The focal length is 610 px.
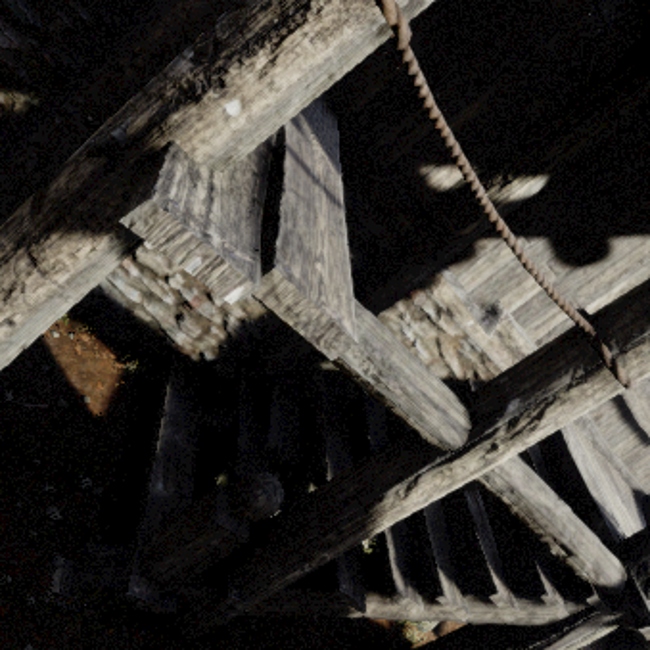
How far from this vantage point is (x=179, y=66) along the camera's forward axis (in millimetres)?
2225

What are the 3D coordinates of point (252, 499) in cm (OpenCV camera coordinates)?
(-42, 103, 359)

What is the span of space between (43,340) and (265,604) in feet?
8.67

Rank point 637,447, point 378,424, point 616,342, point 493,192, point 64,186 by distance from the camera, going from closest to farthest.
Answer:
point 64,186
point 616,342
point 493,192
point 378,424
point 637,447

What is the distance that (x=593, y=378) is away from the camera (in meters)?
3.18

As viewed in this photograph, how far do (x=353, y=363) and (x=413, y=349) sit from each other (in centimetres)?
294

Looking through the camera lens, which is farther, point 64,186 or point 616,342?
point 616,342

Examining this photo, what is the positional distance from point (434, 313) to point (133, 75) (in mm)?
3127

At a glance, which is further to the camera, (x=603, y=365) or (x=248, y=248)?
(x=603, y=365)

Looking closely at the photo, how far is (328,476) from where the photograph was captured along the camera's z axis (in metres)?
4.75

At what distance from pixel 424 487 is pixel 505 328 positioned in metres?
2.68

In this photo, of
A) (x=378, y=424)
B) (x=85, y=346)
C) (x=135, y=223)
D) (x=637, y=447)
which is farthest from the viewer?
(x=637, y=447)

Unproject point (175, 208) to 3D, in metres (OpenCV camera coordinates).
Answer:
(-0.49, -0.38, 2.03)

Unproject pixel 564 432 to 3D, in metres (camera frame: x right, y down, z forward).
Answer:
(2.30, 1.04, 5.80)

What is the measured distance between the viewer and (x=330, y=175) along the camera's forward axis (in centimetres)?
343

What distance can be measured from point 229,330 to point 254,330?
22 cm

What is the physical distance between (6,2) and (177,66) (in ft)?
8.05

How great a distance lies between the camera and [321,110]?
160 inches

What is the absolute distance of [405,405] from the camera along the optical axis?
3.18m

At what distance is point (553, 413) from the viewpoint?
3273mm

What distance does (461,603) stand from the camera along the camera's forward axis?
4280mm

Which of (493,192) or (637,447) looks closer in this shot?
(493,192)

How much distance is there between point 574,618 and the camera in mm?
4635
